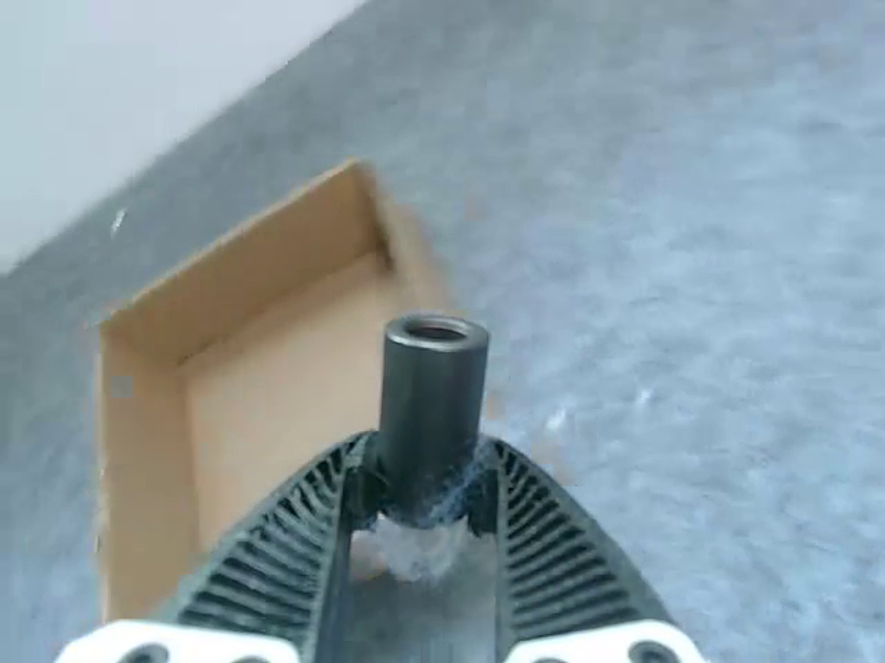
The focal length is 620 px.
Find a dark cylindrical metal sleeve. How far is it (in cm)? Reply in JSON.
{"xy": [434, 352], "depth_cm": 10.3}
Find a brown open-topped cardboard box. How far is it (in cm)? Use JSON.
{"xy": [241, 366], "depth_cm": 30.7}
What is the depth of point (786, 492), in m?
0.193
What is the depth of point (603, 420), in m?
0.224
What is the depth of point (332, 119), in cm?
35.1
